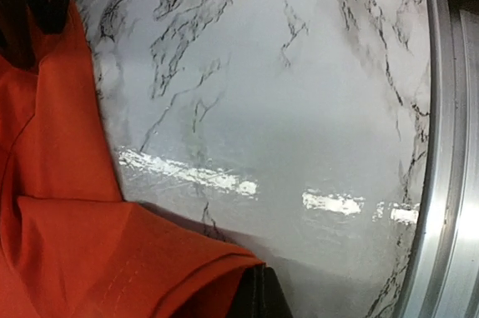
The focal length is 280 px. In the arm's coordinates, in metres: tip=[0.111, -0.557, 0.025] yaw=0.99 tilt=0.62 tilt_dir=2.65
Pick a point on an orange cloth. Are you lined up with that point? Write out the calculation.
Orange cloth: pixel (78, 256)
Spot straight below the gripper: (261, 272)
Error right in the image ≈ -0.078 m
Error up in the image ≈ 0.001 m
Image right, in the arm's axes = (cos(yaw), sin(yaw)) = (cos(0.99), sin(0.99)) = (0.549, 0.836)
Image up, in the arm's axes = (-sin(yaw), cos(yaw)) = (-0.836, 0.549)
Move = error right × image right + error up × image up = -0.078 × (0.549, 0.836) + 0.001 × (-0.836, 0.549) = (-0.044, -0.065) m
Target = tip + move = (0.111, -0.557) + (-0.044, -0.065) = (0.067, -0.622) m
Distance to move = √((-0.044)² + (-0.065)²) = 0.078 m
Lined up (within 0.02 m)? 0.078 ≥ 0.02, so no
